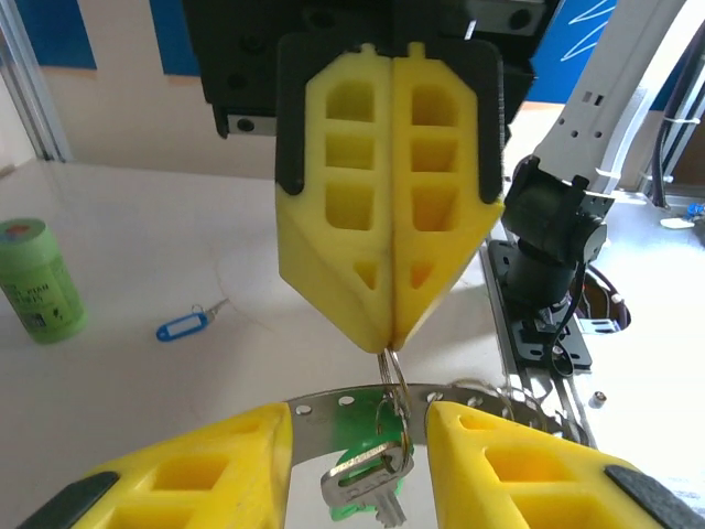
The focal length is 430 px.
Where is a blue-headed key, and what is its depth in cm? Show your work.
Pixel: (182, 327)
Endpoints: (160, 340), (228, 300)
Apparent size = √((228 − 160)² + (340 − 300)²) = 79 px
Physical size ≈ 7.6 cm
Distance = focal length × physical size ÷ apparent size = 430 × 7.6 ÷ 79 = 41.4 cm
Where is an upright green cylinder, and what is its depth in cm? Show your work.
Pixel: (39, 281)
Endpoints: (9, 219), (60, 340)
Apparent size = √((60 − 9)² + (340 − 219)²) = 131 px
Physical size ≈ 11.5 cm
Distance = focal length × physical size ÷ apparent size = 430 × 11.5 ÷ 131 = 37.7 cm
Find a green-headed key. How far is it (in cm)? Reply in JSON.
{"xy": [369, 474], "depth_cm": 10.6}
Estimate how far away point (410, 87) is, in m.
0.095
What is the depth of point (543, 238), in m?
0.383
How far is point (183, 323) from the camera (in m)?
0.421
